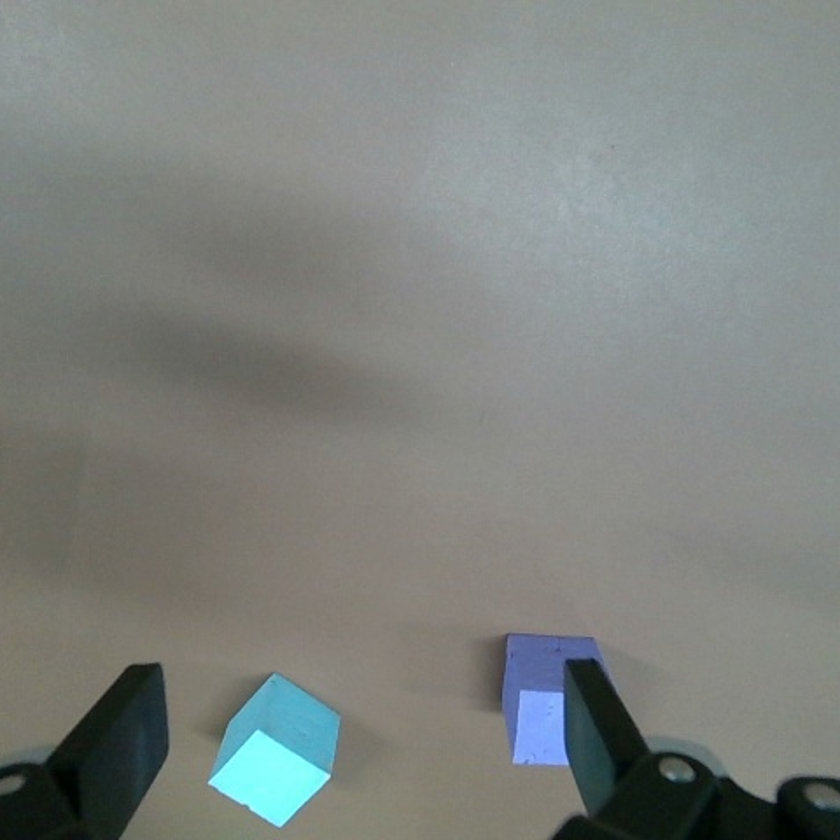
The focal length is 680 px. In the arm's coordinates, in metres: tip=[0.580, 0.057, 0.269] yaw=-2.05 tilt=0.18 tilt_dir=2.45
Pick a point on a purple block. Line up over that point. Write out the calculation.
Purple block: at (534, 657)
Where the gripper would land: (406, 391)
Offset right in the image ≈ 0.086 m
Offset up in the image ≈ -0.180 m
Image right, in the arm's axes = (cos(yaw), sin(yaw)) = (cos(-2.05), sin(-2.05)) = (-0.461, -0.887)
Image up, in the arm's axes = (-sin(yaw), cos(yaw)) = (0.887, -0.461)
Move = offset right · image right + offset up · image up = 0.086 · (-0.461, -0.887) + (-0.180) · (0.887, -0.461) = (-0.199, 0.007) m
Target = tip + move = (0.580, 0.057) + (-0.199, 0.007) = (0.381, 0.064) m
Distance to move = √((-0.199)² + 0.007²) = 0.199 m
Lined up before the move (within 0.02 m)? 0.199 ≥ 0.02, so no
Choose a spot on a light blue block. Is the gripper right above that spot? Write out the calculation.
Light blue block: at (273, 762)
Where the gripper would land: (406, 391)
Offset right in the image ≈ -0.088 m
Offset up in the image ≈ -0.238 m
Image right, in the arm's axes = (cos(yaw), sin(yaw)) = (cos(-2.05), sin(-2.05)) = (-0.461, -0.887)
Image up, in the arm's axes = (-sin(yaw), cos(yaw)) = (0.887, -0.461)
Move = offset right · image right + offset up · image up = -0.088 · (-0.461, -0.887) + (-0.238) · (0.887, -0.461) = (-0.171, 0.188) m
Target = tip + move = (0.580, 0.057) + (-0.171, 0.188) = (0.409, 0.245) m
Distance to move = √((-0.171)² + 0.188²) = 0.254 m
Lined up (within 0.02 m)? 0.254 ≥ 0.02, so no
